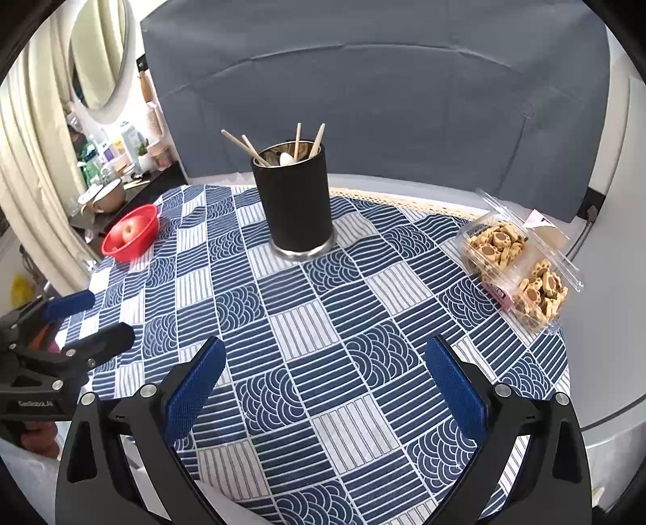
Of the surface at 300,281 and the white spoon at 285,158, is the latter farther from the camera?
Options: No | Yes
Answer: No
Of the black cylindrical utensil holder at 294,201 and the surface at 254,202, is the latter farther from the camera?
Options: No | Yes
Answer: Yes
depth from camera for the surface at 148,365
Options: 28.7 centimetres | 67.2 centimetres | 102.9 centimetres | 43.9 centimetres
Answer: 28.7 centimetres
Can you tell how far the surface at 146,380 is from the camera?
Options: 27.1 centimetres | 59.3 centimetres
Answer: 27.1 centimetres
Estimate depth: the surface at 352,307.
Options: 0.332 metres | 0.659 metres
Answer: 0.332 metres
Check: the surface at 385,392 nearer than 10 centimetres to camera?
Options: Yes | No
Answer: No
